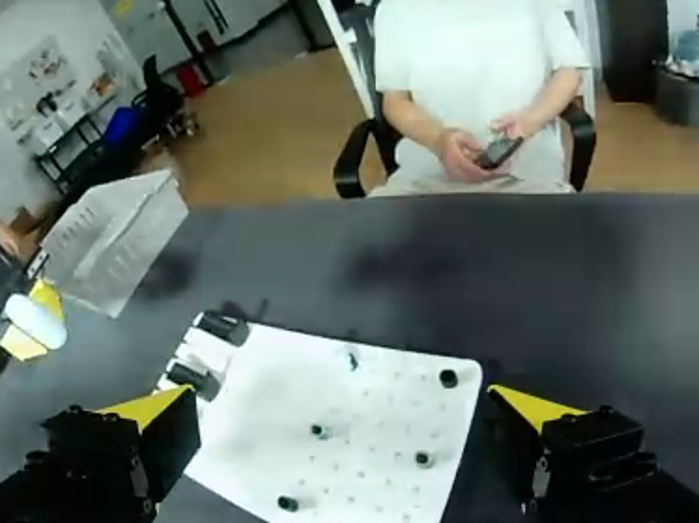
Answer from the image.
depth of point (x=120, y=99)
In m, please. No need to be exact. approx. 3.95 metres
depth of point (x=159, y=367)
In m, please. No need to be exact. approx. 0.39 metres
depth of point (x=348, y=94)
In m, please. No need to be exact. approx. 2.60 metres
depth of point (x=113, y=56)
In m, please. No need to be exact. approx. 3.77 metres
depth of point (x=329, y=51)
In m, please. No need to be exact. approx. 3.58 metres
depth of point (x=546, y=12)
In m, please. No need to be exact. approx. 0.67 metres
